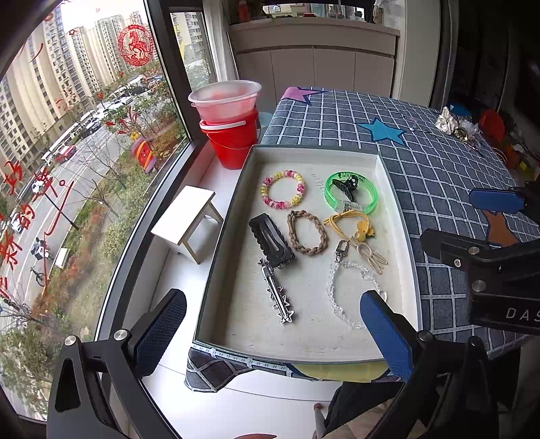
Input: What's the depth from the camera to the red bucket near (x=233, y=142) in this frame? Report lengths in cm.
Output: 105.2
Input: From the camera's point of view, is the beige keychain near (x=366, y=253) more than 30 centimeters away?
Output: No
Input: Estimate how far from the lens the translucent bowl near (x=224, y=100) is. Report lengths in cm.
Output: 82.6
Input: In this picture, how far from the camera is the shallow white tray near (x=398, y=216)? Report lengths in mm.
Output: 223
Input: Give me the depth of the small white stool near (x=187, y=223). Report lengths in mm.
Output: 773
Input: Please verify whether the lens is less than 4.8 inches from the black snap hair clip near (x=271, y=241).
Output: No
